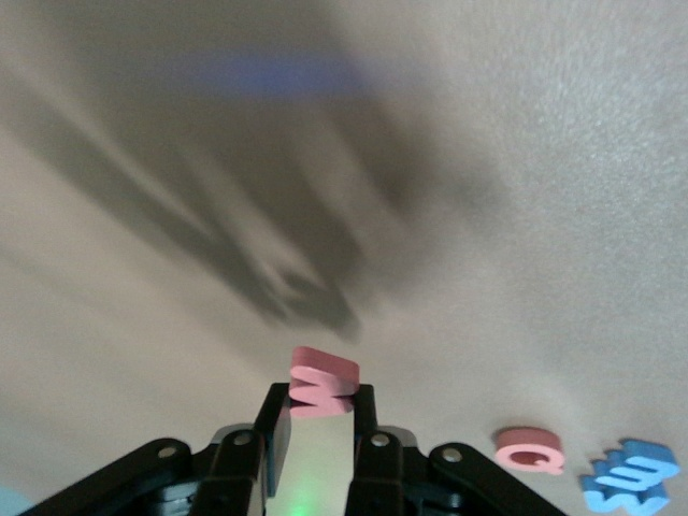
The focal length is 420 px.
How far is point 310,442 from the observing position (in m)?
0.26

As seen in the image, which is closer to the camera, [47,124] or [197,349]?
[47,124]

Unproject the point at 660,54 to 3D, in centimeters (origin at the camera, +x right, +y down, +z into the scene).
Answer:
(6.4, -4.3, 8.5)

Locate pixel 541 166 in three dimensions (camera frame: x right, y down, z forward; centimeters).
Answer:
(5.0, -2.5, 10.7)

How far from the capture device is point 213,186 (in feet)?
0.43

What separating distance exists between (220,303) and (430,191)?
4.04 inches

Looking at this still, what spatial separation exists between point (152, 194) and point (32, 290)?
0.11 m

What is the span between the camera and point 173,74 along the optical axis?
10.8 centimetres

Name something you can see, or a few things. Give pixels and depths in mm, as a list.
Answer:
- blue letters (633, 478): 205 mm

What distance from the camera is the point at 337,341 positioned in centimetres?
17.9

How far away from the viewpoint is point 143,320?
0.20 meters

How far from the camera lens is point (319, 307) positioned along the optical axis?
0.542 feet

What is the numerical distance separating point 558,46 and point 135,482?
136mm

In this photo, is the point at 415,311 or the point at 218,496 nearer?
the point at 218,496

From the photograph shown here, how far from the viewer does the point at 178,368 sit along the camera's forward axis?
0.22 m

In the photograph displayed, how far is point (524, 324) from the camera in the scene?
150mm

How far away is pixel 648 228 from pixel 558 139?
4.0cm

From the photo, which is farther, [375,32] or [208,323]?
[208,323]
